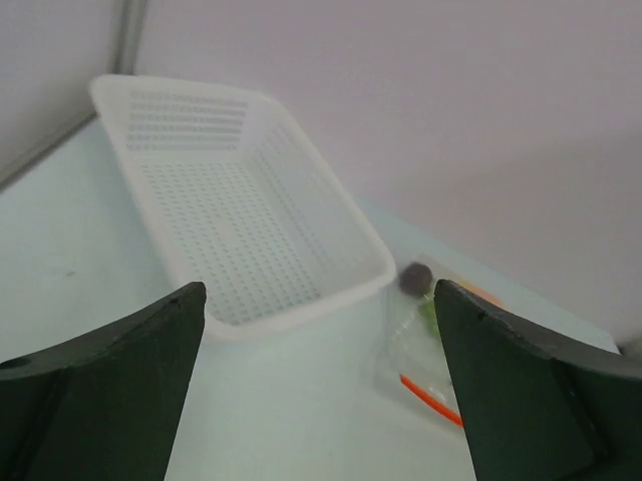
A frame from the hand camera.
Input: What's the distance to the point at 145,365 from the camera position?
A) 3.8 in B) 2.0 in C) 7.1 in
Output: A
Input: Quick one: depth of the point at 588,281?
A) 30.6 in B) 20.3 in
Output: A
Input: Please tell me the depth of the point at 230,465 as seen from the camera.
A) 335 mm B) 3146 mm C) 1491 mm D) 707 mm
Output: A
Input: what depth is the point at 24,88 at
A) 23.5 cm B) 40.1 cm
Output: B
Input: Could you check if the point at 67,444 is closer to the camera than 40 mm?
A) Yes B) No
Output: B
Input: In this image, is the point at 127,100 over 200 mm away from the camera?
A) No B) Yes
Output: B
